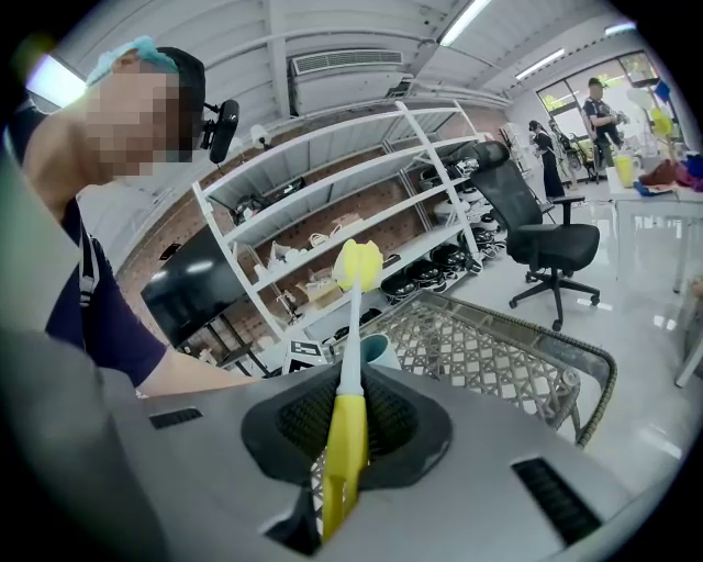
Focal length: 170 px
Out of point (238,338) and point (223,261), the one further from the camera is point (238,338).
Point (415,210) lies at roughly 1.93m from the camera.
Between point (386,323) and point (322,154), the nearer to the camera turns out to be point (386,323).
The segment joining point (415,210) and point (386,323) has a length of 1.85m.
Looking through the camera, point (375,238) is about 1.88m away.
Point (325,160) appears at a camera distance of 1.53m.
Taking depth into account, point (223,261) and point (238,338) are 0.75m apart.
